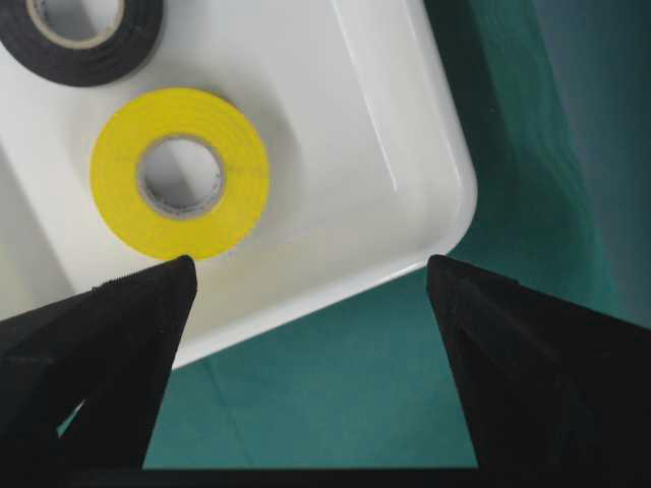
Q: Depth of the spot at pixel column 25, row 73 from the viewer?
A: 0.280 m
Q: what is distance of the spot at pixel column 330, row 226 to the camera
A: 0.315 m
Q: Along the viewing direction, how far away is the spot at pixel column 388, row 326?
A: 0.330 m
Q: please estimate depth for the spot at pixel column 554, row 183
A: 0.320 m
